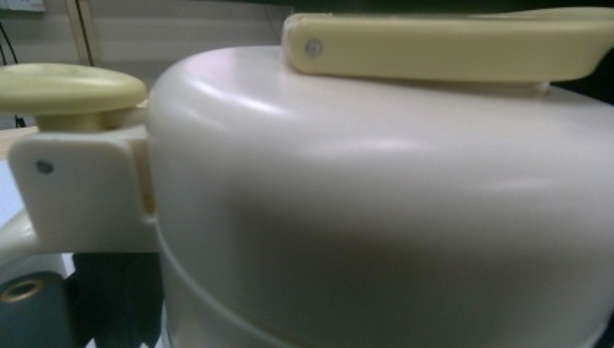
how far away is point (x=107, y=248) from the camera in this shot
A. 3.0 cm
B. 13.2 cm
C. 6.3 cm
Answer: C. 6.3 cm
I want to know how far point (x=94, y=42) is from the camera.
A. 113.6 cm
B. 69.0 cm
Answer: A. 113.6 cm
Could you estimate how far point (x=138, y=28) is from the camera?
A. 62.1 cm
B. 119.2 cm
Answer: B. 119.2 cm
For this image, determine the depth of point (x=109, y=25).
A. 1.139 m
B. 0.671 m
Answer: A. 1.139 m
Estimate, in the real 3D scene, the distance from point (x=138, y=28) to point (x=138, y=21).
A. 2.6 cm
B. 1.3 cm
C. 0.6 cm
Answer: A. 2.6 cm
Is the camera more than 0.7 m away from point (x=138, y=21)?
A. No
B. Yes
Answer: B. Yes
